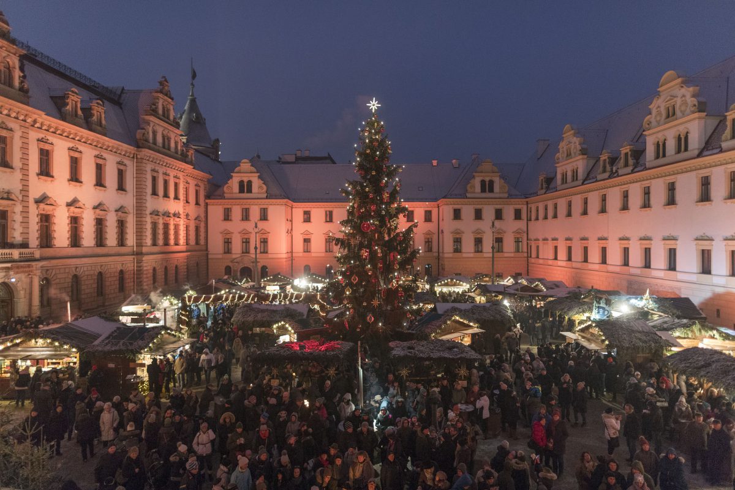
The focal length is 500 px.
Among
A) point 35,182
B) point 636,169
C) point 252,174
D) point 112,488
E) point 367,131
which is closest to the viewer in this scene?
point 112,488

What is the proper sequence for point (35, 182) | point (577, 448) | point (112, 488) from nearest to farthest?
point (112, 488) < point (577, 448) < point (35, 182)

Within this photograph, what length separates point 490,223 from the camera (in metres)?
51.2

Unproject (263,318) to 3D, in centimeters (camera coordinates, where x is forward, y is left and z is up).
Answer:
(2178, 459, -325)

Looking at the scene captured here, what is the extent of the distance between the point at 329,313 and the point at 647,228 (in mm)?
21365

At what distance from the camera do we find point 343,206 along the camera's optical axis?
5247 cm

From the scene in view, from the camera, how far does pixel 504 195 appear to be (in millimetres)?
50594

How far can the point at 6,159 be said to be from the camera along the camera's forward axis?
24234mm

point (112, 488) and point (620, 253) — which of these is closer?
point (112, 488)

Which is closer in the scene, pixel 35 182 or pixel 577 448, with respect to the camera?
pixel 577 448

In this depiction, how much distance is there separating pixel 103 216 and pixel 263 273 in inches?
776

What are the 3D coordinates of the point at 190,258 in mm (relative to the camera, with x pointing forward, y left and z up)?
(46062, 16440, -1225)

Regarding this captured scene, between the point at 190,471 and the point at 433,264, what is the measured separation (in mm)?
44442

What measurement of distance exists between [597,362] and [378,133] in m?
11.4

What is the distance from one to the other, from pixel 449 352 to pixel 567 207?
31457 mm

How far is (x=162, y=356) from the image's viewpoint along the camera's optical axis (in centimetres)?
1602

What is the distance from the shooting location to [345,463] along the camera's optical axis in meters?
9.13

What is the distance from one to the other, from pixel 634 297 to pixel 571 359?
32.9ft

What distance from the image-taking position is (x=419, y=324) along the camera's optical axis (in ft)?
69.0

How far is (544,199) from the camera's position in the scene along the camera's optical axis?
1837 inches

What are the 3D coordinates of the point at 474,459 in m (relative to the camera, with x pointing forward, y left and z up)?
(11.29, -2.45, -4.89)

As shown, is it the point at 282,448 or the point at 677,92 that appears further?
the point at 677,92

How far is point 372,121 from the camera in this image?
64.4 feet
